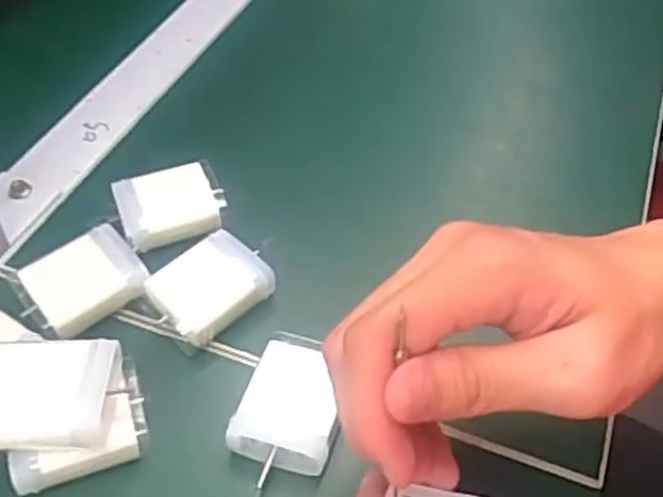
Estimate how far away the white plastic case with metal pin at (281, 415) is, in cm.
32.5
